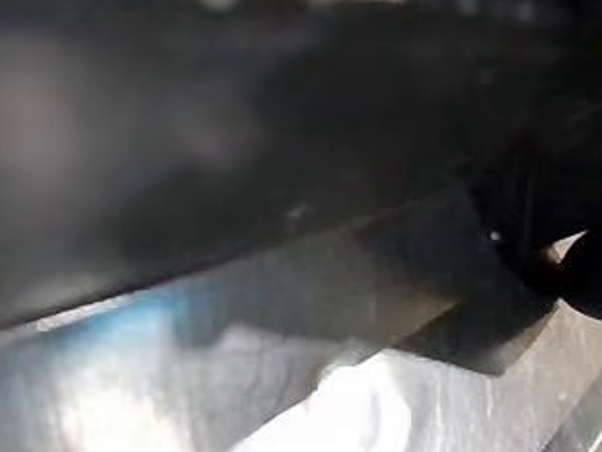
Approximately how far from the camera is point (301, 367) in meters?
0.071

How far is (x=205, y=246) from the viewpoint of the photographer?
6.4 cm

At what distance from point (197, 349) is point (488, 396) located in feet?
0.160

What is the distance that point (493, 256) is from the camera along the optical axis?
101 millimetres

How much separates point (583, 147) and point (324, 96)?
0.045 m

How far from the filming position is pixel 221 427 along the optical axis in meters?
0.062

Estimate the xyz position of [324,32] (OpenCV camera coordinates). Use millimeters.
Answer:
(2, -14, 47)

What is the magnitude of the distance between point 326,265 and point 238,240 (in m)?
0.017

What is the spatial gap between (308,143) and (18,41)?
2.6 cm

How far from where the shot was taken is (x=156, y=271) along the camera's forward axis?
6.3 centimetres

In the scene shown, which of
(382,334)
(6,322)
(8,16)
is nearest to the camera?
(8,16)

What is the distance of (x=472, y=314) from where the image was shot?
0.303ft

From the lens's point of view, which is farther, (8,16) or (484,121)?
(484,121)

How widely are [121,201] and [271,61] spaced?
1.7cm

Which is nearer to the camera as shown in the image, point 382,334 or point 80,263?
point 80,263

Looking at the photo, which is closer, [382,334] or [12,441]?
[12,441]

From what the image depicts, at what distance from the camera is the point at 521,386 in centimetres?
9.4

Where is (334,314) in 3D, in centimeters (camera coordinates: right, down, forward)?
(0.4, 1.2, 7.6)

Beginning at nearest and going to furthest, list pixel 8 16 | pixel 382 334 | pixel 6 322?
pixel 8 16 < pixel 6 322 < pixel 382 334

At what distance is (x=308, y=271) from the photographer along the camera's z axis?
7.7 cm

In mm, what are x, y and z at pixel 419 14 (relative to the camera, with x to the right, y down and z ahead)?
(10, -17, 50)

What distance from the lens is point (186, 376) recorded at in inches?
2.48
